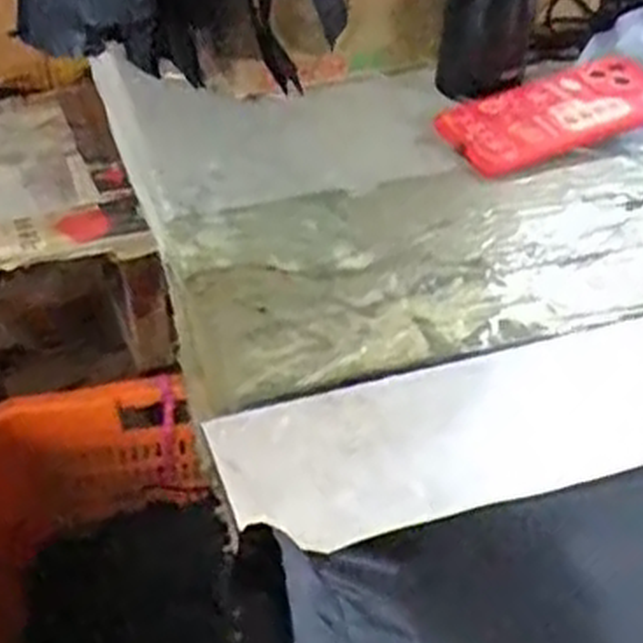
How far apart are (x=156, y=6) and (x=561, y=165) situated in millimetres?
283

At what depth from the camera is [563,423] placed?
1.546ft

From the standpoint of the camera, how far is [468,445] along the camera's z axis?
1.508 feet

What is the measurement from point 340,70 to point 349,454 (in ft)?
1.186

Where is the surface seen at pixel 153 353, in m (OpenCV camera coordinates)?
(-0.203, 0.038, 1.171)

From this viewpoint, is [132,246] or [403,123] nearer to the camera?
[403,123]

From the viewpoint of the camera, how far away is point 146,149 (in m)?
0.681

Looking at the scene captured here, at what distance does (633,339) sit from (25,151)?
78.4 cm

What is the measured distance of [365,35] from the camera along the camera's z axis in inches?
27.74

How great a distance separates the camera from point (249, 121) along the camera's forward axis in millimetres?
687

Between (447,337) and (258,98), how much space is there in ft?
0.858

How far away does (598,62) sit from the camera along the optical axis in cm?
71.2

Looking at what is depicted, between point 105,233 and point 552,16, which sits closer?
point 552,16

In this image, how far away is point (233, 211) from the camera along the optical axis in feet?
1.969

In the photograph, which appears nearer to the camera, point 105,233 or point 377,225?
point 377,225

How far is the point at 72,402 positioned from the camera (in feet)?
3.279

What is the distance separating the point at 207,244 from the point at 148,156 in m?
0.132

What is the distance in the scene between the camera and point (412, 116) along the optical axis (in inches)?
27.71

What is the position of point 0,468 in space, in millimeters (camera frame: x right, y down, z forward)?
(-329, 151, 988)

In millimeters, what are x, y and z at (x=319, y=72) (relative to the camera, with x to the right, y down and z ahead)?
(-1, -185, 723)

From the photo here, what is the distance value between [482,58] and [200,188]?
228 millimetres

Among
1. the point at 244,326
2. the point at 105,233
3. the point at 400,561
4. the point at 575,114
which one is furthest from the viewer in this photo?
the point at 105,233

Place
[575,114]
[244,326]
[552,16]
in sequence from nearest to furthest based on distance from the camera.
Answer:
[244,326]
[575,114]
[552,16]
